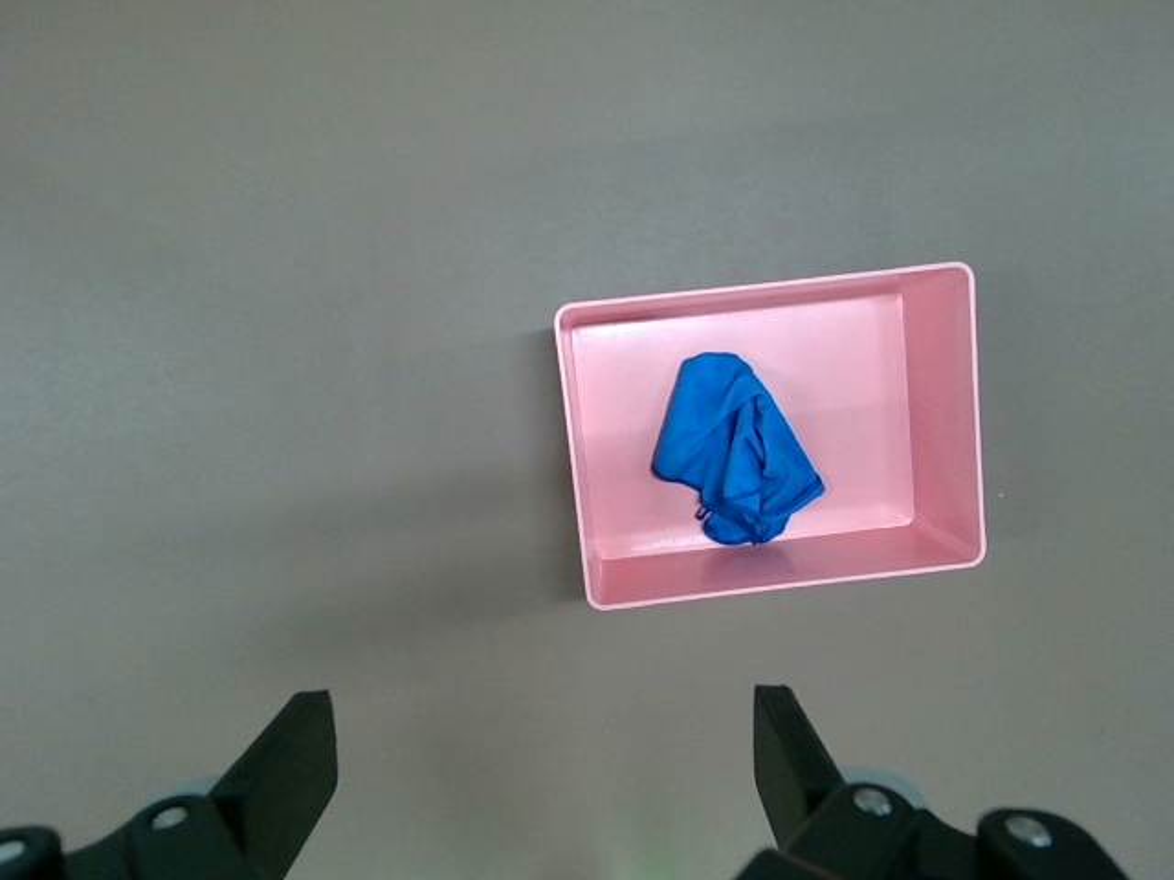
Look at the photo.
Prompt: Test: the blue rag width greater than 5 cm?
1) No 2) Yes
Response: 2)

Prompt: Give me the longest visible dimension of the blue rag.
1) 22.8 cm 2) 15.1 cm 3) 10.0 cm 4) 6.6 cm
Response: 2)

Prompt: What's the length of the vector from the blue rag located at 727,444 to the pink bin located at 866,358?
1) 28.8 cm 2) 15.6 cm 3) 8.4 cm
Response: 2)

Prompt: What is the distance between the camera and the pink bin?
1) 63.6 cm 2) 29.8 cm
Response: 1)

